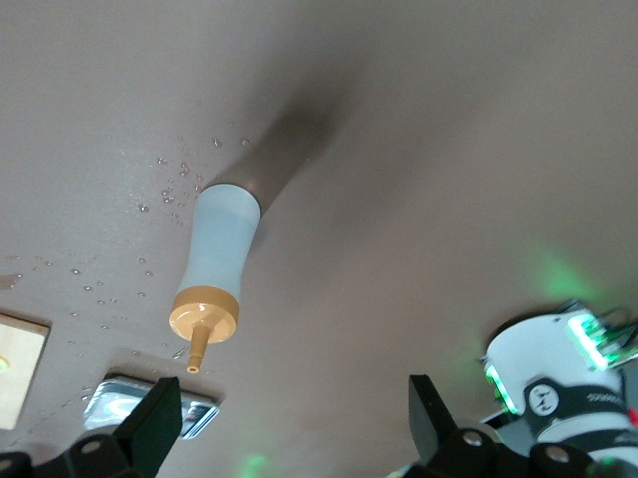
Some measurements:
How far from the camera would you say point (484, 47) is?
(A) 33.0 centimetres
(B) 69.0 centimetres
Answer: A
How far from the camera would you say point (381, 275) is?
(A) 50.9 centimetres
(B) 108.7 centimetres
Answer: A
How far from the camera would you say point (98, 87) is?
(A) 33.6 centimetres
(B) 15.7 centimetres
(C) 49.2 centimetres
(D) 22.9 centimetres
Answer: A
How far from the camera would you say point (344, 146) is?
(A) 80.6 centimetres
(B) 38.6 centimetres
Answer: B
How far from the camera would you say point (286, 219) is?
(A) 9.3 centimetres
(B) 4.3 centimetres
(C) 20.3 centimetres
(D) 44.2 centimetres
Answer: D
How far from the camera would you say point (109, 353) is?
(A) 28.3 centimetres
(B) 59.5 centimetres
Answer: B
